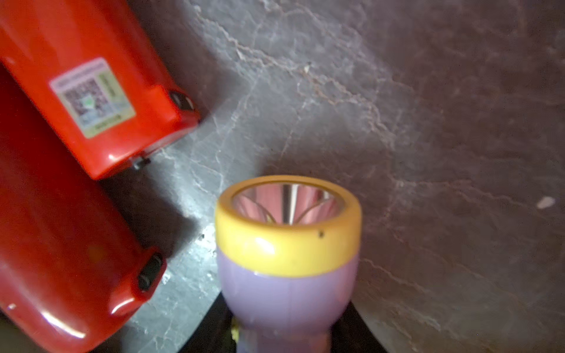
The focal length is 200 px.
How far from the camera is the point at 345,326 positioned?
0.213 feet

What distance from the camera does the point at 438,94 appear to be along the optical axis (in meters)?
0.08

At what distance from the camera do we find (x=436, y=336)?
104mm

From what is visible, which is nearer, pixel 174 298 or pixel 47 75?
pixel 47 75

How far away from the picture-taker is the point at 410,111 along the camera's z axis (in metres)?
0.08

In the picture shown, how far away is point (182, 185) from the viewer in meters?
0.09

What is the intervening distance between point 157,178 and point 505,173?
155 mm

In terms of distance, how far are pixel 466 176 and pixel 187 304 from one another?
0.14 m

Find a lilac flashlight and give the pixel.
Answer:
[287, 275]

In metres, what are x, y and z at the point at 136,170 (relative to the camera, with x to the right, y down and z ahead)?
(-0.063, -0.001, 0.087)

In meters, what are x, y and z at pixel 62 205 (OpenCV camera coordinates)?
(-0.070, 0.010, 0.064)

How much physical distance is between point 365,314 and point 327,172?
0.07m

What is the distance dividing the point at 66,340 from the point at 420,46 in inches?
6.29

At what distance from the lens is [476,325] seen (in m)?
0.10

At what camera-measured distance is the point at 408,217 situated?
9.2cm

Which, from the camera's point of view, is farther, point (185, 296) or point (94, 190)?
point (185, 296)

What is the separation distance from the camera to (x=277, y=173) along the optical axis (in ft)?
0.29

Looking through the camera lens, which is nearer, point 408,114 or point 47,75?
point 47,75
